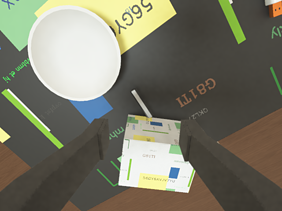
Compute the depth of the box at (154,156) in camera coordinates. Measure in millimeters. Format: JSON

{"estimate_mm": 164}

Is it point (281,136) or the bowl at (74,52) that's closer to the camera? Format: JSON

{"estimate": "bowl at (74,52)"}

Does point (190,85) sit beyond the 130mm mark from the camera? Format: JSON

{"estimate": true}

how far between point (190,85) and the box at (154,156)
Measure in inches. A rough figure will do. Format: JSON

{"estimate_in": 4}

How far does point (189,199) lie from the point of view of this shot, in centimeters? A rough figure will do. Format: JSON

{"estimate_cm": 134}

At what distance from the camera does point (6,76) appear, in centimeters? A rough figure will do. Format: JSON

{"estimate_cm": 19}

